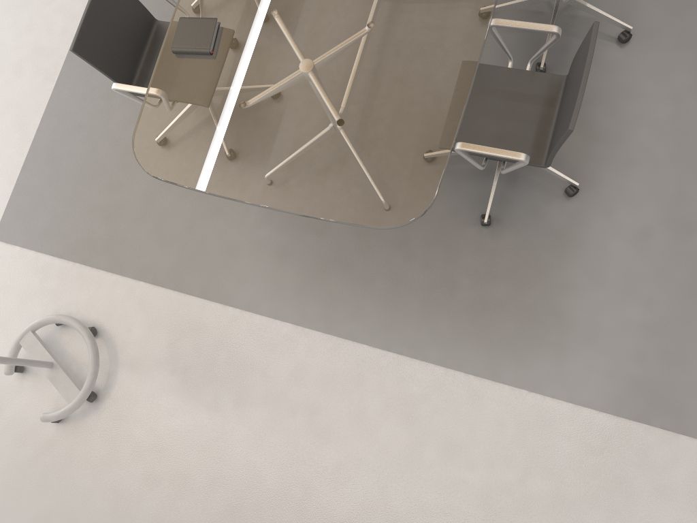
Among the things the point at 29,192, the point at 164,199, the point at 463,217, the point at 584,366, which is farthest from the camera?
the point at 29,192

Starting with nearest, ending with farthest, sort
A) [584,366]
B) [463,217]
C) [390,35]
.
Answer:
1. [390,35]
2. [584,366]
3. [463,217]

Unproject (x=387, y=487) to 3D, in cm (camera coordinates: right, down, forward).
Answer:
(17, 101, 269)

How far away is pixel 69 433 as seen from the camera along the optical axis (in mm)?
3095

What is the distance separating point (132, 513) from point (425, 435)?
1.48m

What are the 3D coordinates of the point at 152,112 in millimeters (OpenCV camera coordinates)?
(-829, -633, 2557)

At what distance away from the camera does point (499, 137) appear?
2.50 m

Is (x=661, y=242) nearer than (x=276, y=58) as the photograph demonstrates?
No

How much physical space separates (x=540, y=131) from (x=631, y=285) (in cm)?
81

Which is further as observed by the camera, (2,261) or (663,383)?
(2,261)

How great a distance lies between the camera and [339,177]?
230 centimetres

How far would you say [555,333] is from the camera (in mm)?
2677

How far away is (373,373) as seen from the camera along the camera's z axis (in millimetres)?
2821

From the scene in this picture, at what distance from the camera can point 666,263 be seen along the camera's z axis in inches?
104

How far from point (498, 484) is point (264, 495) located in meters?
1.06

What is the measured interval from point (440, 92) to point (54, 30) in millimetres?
2742

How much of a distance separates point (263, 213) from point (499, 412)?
1512 mm

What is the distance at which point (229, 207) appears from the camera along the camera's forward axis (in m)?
3.19

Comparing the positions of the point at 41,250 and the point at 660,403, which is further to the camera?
the point at 41,250

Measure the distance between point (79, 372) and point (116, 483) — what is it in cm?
61

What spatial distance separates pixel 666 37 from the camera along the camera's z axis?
2.87 meters

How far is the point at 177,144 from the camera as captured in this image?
249 centimetres

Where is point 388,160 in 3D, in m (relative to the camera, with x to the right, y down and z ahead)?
(0.15, -0.38, 2.27)
